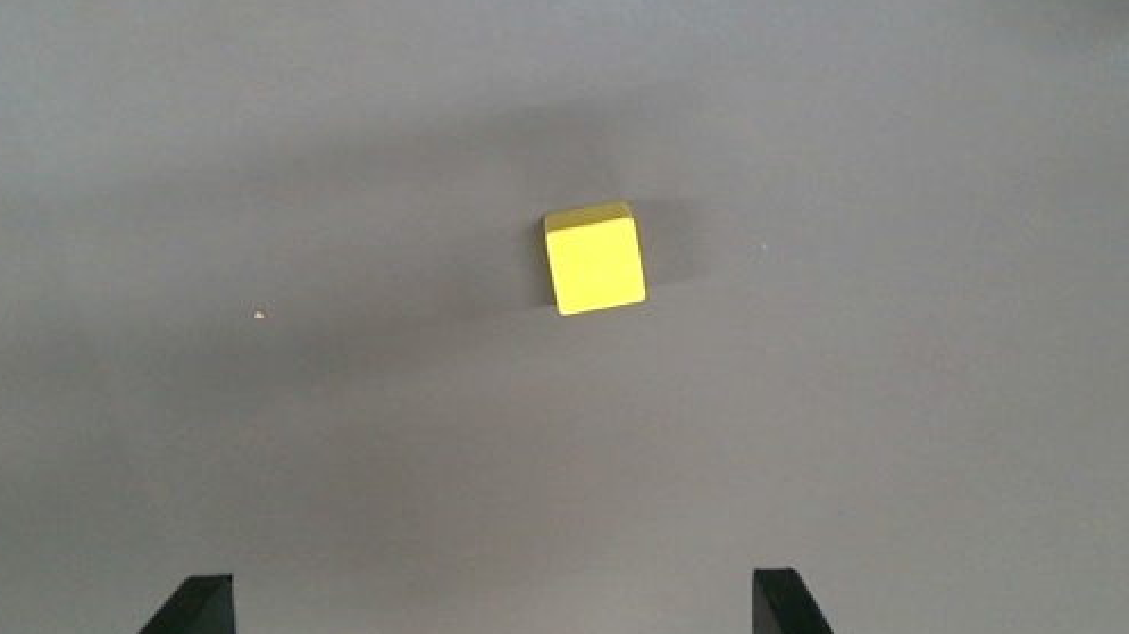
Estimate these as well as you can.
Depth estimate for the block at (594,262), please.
approximately 18.9 in

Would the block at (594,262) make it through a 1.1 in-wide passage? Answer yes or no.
no

